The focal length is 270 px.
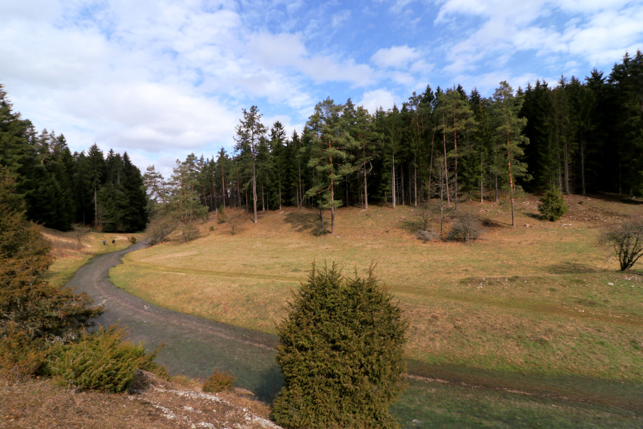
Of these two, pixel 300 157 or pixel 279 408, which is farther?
pixel 300 157

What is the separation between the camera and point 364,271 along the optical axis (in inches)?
925

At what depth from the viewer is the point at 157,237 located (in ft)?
173

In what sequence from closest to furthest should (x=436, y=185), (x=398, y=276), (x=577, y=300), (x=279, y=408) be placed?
1. (x=279, y=408)
2. (x=577, y=300)
3. (x=398, y=276)
4. (x=436, y=185)

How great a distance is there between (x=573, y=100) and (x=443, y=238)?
152 ft

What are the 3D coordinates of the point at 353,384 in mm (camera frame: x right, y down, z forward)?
(797, 4184, 6680)

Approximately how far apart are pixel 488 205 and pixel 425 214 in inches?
636

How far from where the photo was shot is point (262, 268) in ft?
93.3

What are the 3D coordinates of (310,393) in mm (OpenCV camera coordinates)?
(-280, 4441, 6758)

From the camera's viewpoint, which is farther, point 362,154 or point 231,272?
point 362,154

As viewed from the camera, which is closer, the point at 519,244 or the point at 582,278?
the point at 582,278

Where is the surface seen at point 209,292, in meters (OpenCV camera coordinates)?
(-9.06, 6.28, 21.97)

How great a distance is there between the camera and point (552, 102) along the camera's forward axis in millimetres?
51125

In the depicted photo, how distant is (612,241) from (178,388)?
3177cm

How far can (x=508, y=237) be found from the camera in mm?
35812

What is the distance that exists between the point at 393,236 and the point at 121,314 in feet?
109

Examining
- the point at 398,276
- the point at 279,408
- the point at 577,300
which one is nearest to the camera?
the point at 279,408

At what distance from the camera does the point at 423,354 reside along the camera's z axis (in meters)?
14.0

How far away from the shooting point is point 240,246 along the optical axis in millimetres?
42188

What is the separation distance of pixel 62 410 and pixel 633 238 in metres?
32.3

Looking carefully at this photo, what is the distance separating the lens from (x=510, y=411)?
9773 millimetres

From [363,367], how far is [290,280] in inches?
653

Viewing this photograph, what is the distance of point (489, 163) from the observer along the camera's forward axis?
51.8m
